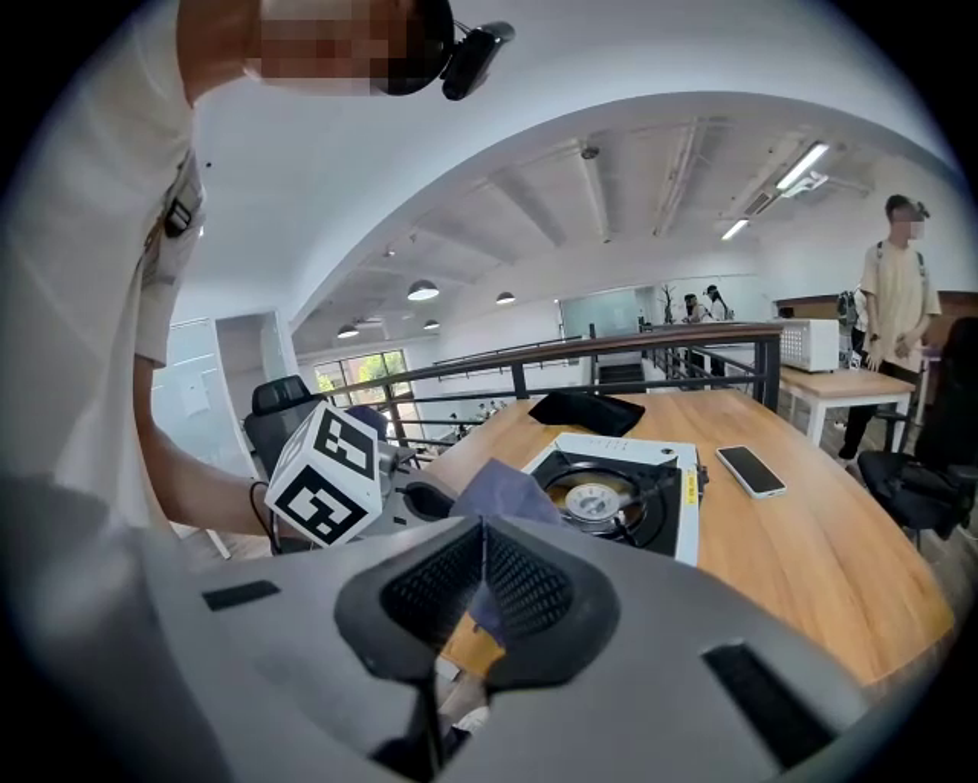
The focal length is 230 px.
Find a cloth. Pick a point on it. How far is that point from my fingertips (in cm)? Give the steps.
Where the fingertips would meet: pixel (476, 506), depth ≈ 10.7 cm
Cloth: pixel (608, 416), depth ≈ 60.0 cm
Forward = object depth - fingertip depth = 60.0 - 10.7 = 49.3 cm
Right of the fingertips ≈ 33.5 cm
Down from the fingertips ≈ -0.2 cm
Straight-line distance = sqrt(forward^2 + right^2 + down^2) = sqrt(49.3^2 + 33.5^2 + (-0.2)^2) = 59.6 cm
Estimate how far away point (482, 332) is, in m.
6.46
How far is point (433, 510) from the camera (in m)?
0.23
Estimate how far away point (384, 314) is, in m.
5.69
